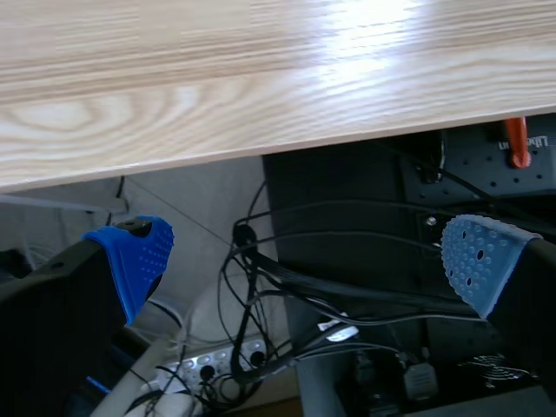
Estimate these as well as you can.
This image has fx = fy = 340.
Is pixel (135, 112) at a shallower depth than pixel (316, 156)?
Answer: yep
Which of pixel (520, 380) and pixel (215, 93) is at the greater distance from the camera?
Answer: pixel (520, 380)
Distance of pixel (241, 142) from the lens? A rough figure will do. Don't use digits.
Answer: sixteen centimetres
Distance of pixel (400, 277) from the lens? A rough figure will do. Don't use digits.
Answer: forty-one centimetres
What's the camera's distance to pixel (26, 47)? A rough figure will do. Don't use digits.
Answer: sixteen centimetres
